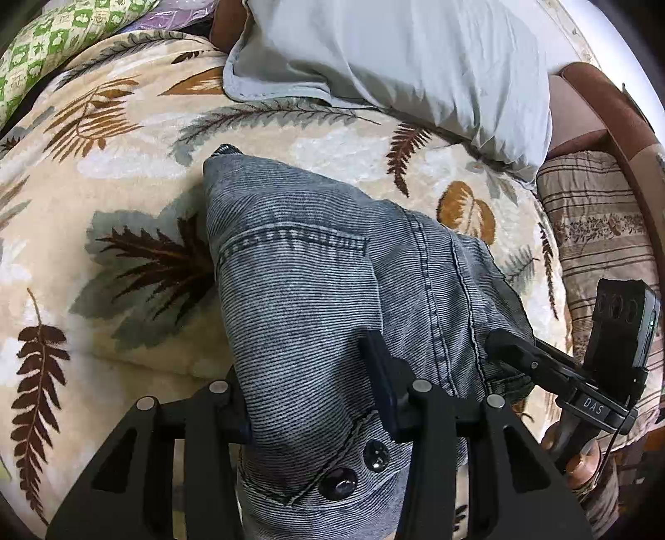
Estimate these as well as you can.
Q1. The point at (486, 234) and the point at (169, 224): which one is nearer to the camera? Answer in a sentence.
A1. The nearer to the camera, of the point at (486, 234) and the point at (169, 224), is the point at (169, 224).

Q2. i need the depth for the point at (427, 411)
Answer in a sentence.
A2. By my estimate, the point at (427, 411) is 6.2 cm from the camera.

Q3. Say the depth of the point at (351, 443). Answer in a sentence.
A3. The z-distance from the camera to the point at (351, 443) is 8.4 cm.

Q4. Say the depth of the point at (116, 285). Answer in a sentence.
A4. From the viewpoint of this photo, the point at (116, 285) is 13.2 cm away.

